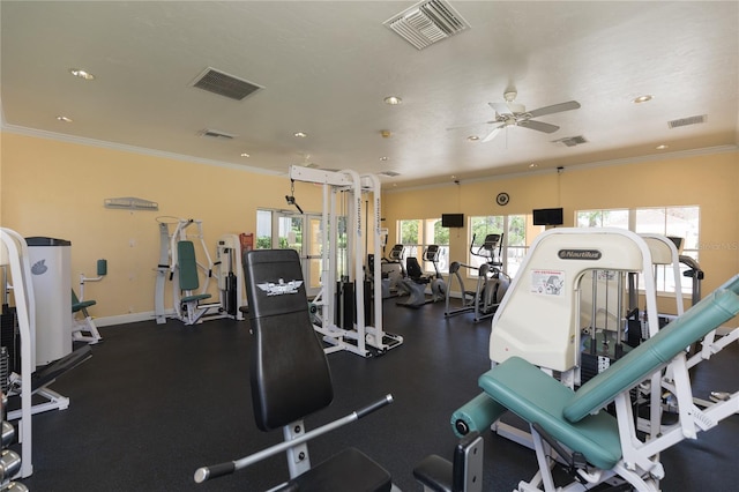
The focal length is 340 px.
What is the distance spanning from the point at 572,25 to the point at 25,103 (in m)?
5.18

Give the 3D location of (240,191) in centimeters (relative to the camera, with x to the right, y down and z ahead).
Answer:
(-252, -107, 675)

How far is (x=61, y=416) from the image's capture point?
2.71m

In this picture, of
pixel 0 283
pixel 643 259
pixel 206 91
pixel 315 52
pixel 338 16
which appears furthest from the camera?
pixel 0 283

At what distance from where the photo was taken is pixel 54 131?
15.1 ft

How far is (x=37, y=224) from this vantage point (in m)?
4.69

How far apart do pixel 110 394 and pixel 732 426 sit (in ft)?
16.7

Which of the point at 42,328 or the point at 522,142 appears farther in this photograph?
the point at 522,142

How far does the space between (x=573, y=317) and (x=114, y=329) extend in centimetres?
589

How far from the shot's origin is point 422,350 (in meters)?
4.33

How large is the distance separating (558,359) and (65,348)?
11.8 feet

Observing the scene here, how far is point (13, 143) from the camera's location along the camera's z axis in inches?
178

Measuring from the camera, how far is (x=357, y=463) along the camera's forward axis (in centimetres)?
144

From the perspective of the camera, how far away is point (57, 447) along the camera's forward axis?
2307 mm

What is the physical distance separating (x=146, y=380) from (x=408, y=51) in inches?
151

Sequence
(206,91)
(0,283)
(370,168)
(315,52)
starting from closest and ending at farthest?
(315,52) < (206,91) < (0,283) < (370,168)

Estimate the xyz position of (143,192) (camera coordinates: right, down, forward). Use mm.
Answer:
(-3641, -866, 5559)

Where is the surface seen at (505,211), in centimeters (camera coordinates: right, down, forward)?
(296, -74, 753)

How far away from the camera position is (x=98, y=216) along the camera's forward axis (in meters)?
5.17

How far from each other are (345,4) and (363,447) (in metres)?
2.86

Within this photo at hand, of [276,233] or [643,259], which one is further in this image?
[276,233]

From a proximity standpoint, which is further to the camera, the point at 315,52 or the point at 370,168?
the point at 370,168

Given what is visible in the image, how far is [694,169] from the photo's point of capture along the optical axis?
5355 millimetres
